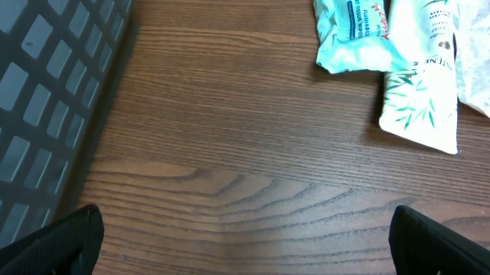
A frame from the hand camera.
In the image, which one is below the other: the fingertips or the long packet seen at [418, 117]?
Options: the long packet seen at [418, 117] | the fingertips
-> the fingertips
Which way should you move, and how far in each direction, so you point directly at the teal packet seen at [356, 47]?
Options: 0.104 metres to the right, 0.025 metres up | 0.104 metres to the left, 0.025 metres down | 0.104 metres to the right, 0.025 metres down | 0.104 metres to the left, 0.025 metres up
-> 0.104 metres to the right, 0.025 metres up
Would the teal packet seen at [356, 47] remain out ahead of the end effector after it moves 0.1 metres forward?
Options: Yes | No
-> Yes
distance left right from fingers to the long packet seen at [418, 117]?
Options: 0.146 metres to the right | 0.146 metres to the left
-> 0.146 metres to the right
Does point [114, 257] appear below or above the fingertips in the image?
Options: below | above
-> below
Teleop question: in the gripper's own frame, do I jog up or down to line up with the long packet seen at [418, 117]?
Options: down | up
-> down
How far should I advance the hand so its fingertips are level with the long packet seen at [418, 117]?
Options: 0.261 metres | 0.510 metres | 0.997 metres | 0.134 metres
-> 0.134 metres
